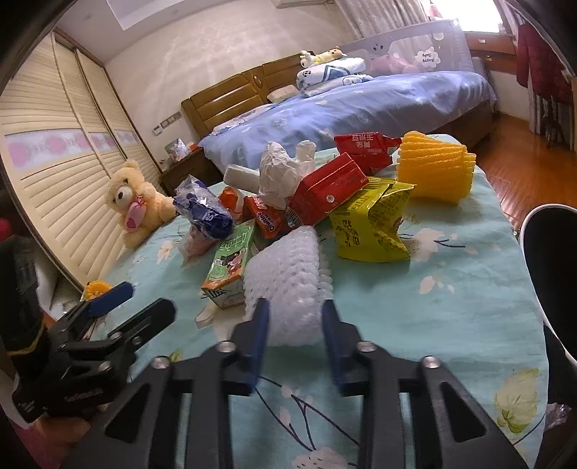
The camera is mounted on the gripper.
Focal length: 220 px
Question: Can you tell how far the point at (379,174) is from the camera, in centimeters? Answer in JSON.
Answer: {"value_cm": 25.5}

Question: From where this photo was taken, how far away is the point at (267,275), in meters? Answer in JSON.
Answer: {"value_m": 0.139}

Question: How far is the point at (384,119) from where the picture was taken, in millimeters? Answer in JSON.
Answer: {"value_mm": 577}

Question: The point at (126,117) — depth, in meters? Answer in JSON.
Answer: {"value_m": 1.559}

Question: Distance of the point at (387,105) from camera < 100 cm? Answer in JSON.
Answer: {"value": true}

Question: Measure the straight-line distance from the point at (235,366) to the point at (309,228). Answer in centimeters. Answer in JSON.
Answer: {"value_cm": 11.5}

